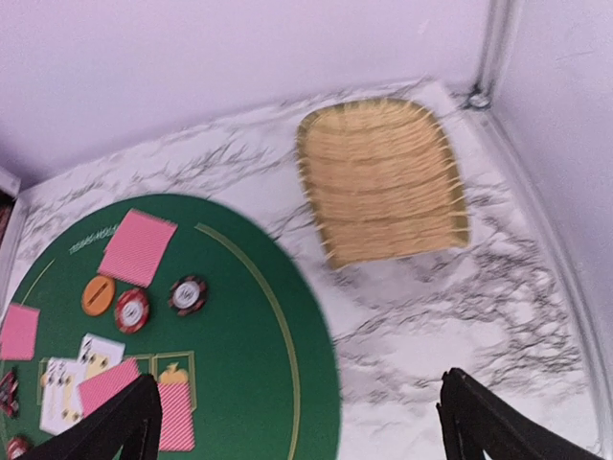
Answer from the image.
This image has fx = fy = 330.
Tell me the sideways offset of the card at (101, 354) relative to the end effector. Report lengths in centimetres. left: 21.4 centimetres
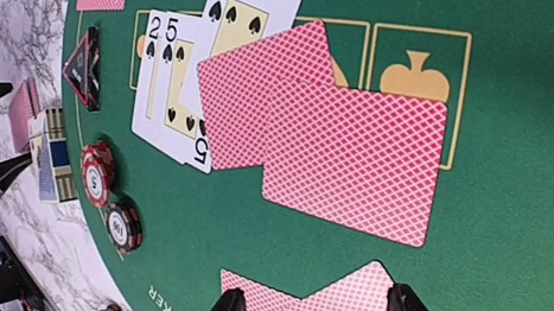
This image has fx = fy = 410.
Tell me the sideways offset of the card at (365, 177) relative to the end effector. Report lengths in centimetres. right: 2.3 centimetres
